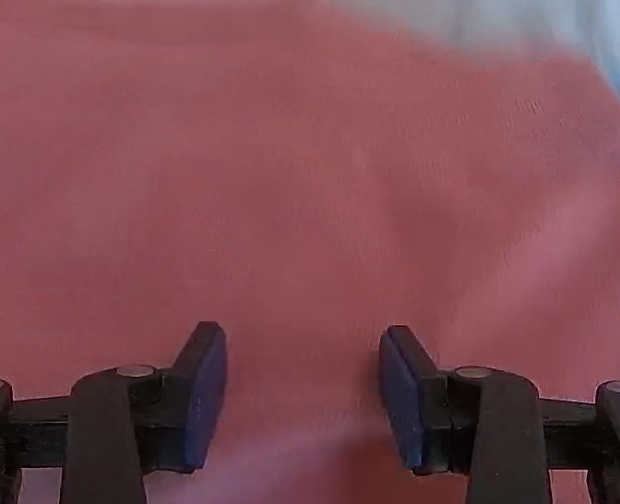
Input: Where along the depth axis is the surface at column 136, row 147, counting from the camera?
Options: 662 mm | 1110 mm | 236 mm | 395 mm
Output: 236 mm
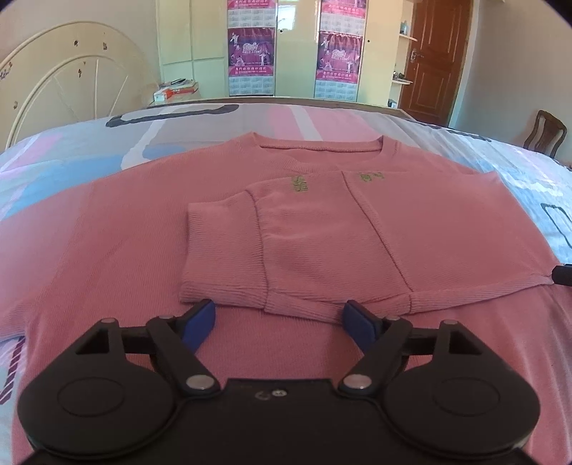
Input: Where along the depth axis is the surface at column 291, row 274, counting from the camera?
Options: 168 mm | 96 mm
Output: 168 mm
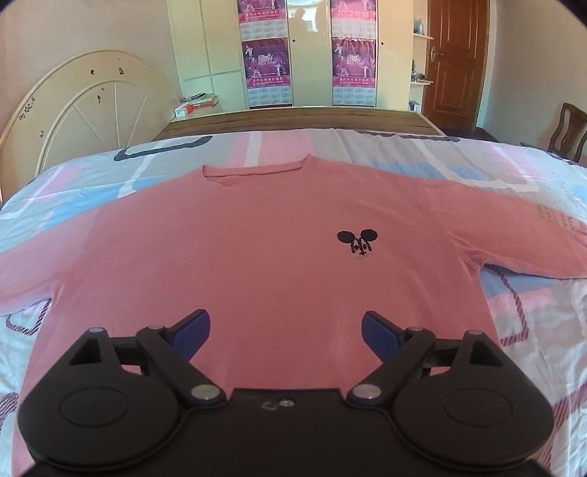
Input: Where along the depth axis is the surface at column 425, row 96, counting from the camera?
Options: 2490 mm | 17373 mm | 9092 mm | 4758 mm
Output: 2490 mm
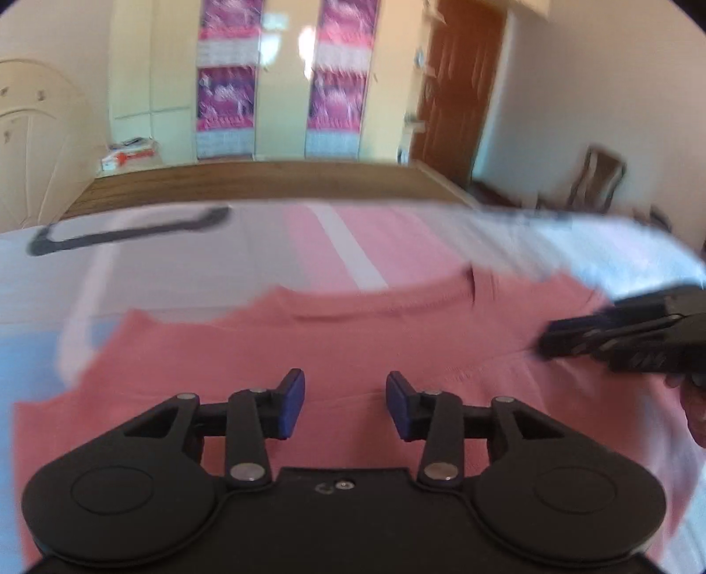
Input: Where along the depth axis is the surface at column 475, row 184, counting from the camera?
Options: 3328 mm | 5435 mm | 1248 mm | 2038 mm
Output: 3328 mm
